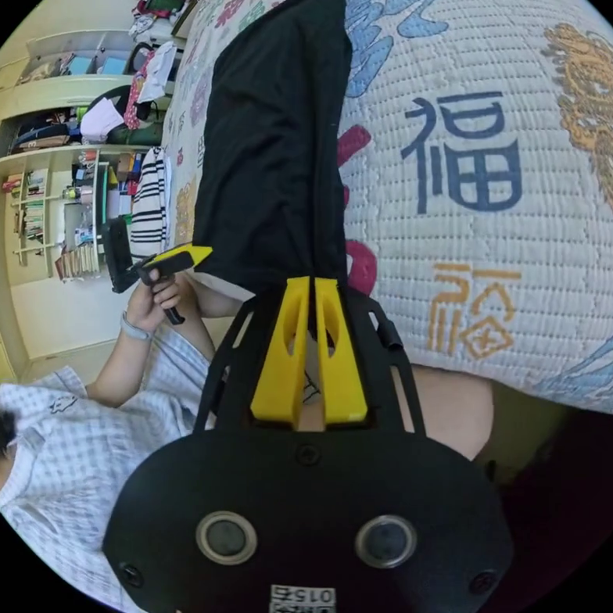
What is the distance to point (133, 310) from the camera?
291 mm

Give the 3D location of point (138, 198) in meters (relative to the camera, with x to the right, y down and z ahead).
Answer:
(-0.542, -0.327, 0.522)

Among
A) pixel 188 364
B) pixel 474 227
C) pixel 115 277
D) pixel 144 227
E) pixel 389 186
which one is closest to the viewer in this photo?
pixel 474 227

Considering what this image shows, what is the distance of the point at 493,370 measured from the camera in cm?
9.8

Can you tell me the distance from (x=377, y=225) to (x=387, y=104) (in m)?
0.09

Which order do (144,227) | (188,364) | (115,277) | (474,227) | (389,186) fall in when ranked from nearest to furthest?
(474,227) → (389,186) → (115,277) → (188,364) → (144,227)

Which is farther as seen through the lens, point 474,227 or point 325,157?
point 325,157

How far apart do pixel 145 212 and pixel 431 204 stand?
27.03 inches

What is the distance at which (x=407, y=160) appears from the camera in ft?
0.35

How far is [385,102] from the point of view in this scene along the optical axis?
0.10 meters

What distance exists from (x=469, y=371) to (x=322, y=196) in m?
0.15

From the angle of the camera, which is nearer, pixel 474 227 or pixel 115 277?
pixel 474 227

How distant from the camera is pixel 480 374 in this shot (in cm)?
10.6

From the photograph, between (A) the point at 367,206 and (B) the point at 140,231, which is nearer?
(A) the point at 367,206

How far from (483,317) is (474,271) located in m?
0.03

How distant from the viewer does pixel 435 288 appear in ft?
0.37

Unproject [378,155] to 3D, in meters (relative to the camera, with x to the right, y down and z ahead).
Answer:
(0.048, -0.097, 0.117)

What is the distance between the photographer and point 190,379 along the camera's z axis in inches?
15.83

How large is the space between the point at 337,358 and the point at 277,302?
1.59 inches

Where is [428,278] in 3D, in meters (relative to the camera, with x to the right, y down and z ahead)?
(0.070, -0.015, 0.114)

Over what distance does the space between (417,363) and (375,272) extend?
69 millimetres

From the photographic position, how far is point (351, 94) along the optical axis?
0.367 ft

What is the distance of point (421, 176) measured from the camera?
4.06 inches
